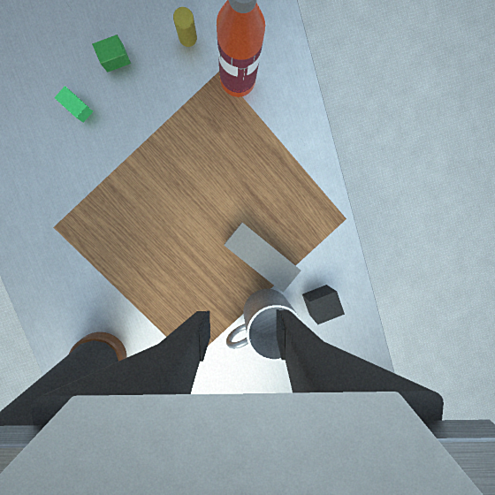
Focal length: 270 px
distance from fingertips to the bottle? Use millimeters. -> About 327 mm.
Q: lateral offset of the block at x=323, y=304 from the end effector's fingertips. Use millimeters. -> Right: 125 mm.
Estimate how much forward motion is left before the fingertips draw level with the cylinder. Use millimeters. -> About 292 mm.
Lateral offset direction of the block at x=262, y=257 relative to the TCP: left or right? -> Right.
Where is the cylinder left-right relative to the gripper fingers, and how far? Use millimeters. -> Left: 87 mm.
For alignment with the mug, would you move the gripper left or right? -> Right.
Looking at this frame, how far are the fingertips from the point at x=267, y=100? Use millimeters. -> About 416 mm.
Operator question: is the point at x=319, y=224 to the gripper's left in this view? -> No.
